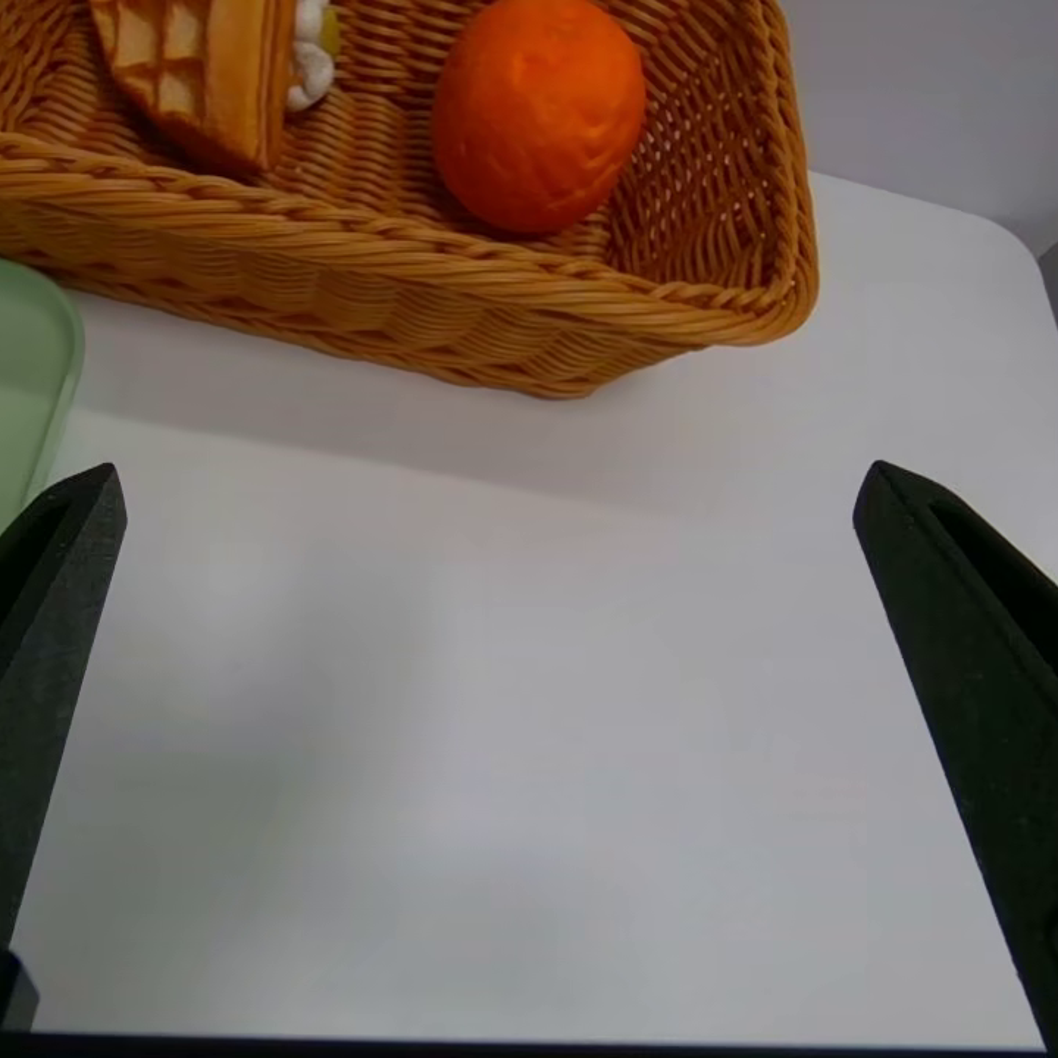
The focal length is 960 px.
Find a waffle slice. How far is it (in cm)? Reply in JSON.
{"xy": [197, 53], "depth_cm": 31.4}
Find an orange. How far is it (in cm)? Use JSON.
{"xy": [537, 119], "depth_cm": 31.1}
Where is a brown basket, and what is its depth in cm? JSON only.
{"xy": [334, 259], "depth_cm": 25.0}
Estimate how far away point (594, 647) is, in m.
0.306
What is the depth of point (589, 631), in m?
0.309
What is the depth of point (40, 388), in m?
0.304
